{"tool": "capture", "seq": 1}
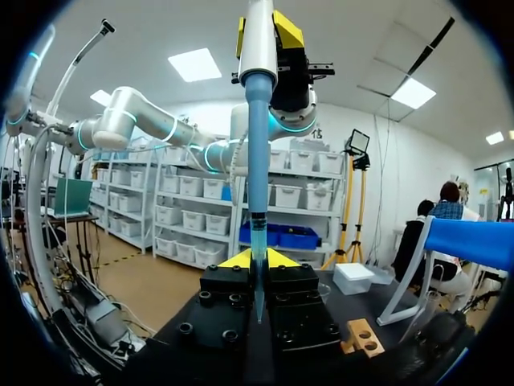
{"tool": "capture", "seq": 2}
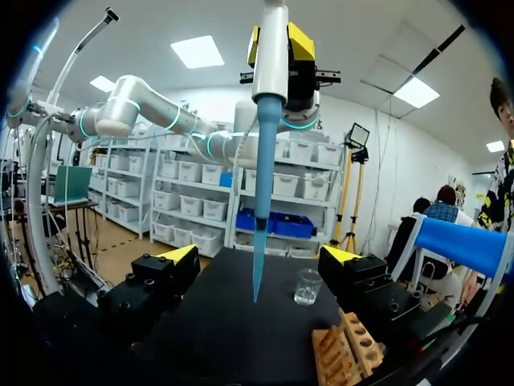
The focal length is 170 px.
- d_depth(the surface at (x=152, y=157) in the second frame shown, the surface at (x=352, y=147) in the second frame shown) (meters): 0.6
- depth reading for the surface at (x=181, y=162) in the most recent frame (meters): 2.0
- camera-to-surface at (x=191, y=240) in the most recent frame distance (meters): 1.9
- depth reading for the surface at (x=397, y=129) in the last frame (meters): 2.2
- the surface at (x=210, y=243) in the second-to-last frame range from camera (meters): 2.1
